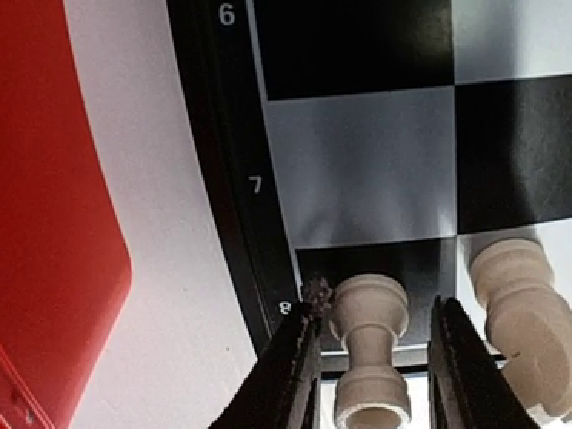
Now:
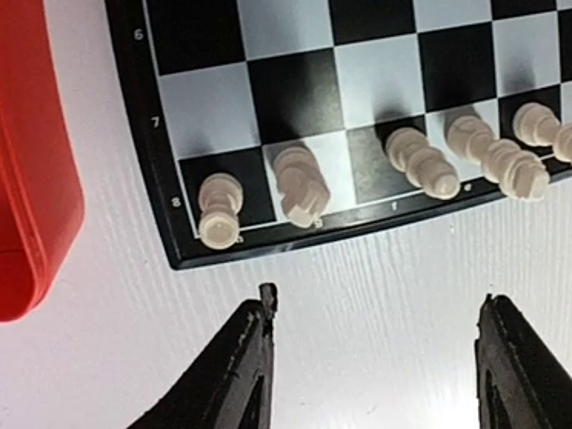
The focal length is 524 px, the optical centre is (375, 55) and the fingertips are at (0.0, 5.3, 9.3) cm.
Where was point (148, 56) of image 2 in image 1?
[247, 58]
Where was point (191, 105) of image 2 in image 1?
[330, 157]
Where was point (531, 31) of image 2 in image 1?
out of view
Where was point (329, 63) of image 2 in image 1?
out of view
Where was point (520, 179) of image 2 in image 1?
out of view
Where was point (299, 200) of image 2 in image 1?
[549, 396]
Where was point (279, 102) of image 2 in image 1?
[503, 160]
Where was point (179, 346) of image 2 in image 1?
out of view
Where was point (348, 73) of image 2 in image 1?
out of view
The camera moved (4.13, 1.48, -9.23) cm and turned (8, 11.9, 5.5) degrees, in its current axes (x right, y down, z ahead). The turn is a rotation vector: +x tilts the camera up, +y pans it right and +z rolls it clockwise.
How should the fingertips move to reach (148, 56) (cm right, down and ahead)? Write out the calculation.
In image 1: (247, 58)
Lens distortion: significant, but it mostly cancels in the depth
Without the rotation = (247, 58) rotated by (-8, -11.9, -5.5) degrees = (126, 154)
Shift in y = 154 - 56 = 98 px
Pixels from centre = 154 - 55 = 99 px
Depth = (focal length × move down - pixels from centre × move ahead) / shift = (524 × 1.48 - 99 × (-9.23)) / 98 = (775.52 - (-913.77)) / 98 = 1689.29 / 98 = 17.2 cm
Right of the camera ≈ -8.0 cm
Down from the camera ≈ 0.0 cm
From the fingertips = (right, down, depth) - fingertips = (-8.0, 0.0, 17.2) - (0.0, 5.3, 9.3) = (-8.0, -5.3, 7.9) cm
If I closed now, would that point be between the fingertips? no
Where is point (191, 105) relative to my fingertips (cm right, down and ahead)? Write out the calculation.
In image 1: (330, 157)
Lens distortion: small
Without the rotation = (330, 157) rotated by (-8, -11.9, -5.5) degrees = (227, 251)
Shift in y = 251 - 105 = 146 px
Pixels from centre = 251 - 55 = 196 px
Depth = (focal length × move down - pixels from centre × move ahead) / shift = (524 × 1.48 - 196 × (-9.23)) / 146 = (775.52 - (-1809.08)) / 146 = 2584.6 / 146 = 17.7 cm
Right of the camera ≈ -6.5 cm
Down from the camera ≈ 1.8 cm
From the fingertips = (right, down, depth) - fingertips = (-6.5, 1.8, 17.7) - (0.0, 5.3, 9.3) = (-6.5, -3.5, 8.4) cm
If I closed now, would that point be between the fingertips? no
